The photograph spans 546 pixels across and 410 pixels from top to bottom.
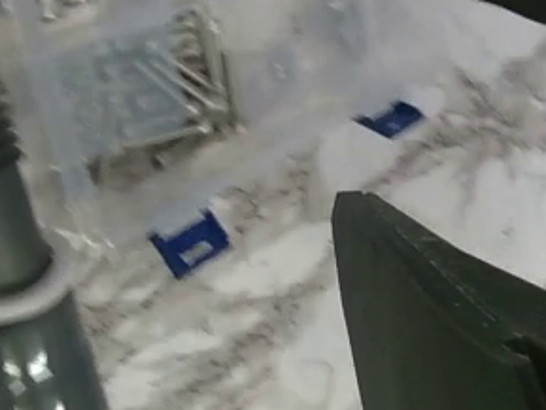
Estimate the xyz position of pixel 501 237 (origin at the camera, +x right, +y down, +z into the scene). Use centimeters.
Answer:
(14.0, 1.8, 48.0)

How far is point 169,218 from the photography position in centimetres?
29.6

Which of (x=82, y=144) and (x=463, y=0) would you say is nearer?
(x=82, y=144)

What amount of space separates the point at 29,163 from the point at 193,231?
0.064 metres

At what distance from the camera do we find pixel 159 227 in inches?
11.54

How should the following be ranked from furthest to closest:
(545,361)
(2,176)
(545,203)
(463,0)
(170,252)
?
1. (545,203)
2. (463,0)
3. (170,252)
4. (2,176)
5. (545,361)

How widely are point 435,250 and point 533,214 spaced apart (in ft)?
1.369

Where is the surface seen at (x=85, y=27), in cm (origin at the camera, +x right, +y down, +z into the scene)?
(-6.8, -6.5, 26.0)

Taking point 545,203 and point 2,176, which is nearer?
point 2,176

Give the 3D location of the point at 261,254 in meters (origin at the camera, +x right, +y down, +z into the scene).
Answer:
(-0.006, 0.021, 0.336)

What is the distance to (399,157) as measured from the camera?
40.0cm

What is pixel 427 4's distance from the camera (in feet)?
1.327

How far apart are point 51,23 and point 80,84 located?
2.4 cm

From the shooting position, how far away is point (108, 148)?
0.271 metres

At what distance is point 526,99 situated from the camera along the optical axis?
487 mm

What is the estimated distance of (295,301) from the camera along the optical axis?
0.354m

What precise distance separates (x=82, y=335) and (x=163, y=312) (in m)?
0.077

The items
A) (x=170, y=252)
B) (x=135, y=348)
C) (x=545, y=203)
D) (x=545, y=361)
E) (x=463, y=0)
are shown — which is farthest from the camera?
(x=545, y=203)

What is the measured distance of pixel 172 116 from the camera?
0.286m

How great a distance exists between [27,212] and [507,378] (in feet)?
0.526

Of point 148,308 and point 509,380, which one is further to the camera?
point 148,308

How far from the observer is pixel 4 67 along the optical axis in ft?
0.786

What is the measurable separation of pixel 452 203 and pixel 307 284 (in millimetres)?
124
